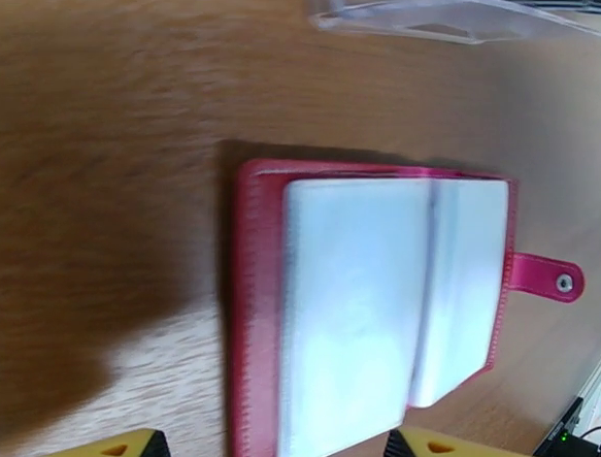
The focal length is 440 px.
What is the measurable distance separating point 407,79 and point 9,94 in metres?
0.127

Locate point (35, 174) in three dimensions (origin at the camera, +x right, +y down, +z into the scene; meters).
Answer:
(-0.059, -0.012, 0.084)

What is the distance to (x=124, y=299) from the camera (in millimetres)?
101

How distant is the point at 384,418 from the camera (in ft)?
0.507

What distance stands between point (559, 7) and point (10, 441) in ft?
0.658

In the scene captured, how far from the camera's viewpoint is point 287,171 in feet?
0.384

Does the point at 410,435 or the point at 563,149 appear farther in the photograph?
the point at 563,149

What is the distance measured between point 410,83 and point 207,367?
0.118 metres

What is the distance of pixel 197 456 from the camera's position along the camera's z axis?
120 mm

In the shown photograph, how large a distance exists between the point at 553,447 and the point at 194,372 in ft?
1.519

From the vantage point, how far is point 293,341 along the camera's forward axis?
0.122m

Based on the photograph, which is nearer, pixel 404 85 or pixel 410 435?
pixel 410 435

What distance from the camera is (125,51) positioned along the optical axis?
9.1 centimetres

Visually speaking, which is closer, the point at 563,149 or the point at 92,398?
the point at 92,398

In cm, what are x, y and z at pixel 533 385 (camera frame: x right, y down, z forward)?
(18.3, 12.1, 28.5)

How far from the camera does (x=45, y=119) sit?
8.3 centimetres

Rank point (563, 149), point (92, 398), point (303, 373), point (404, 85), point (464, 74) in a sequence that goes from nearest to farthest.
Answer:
point (92, 398) < point (303, 373) < point (404, 85) < point (464, 74) < point (563, 149)

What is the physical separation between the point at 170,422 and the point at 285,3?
12.6 centimetres

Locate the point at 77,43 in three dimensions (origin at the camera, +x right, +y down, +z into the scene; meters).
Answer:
(-0.051, -0.043, 0.084)

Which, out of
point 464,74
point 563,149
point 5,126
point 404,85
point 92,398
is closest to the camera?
point 5,126

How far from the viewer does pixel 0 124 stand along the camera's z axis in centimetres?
7.7

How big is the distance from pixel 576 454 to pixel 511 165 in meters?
0.390

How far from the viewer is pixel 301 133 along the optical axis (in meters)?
0.124
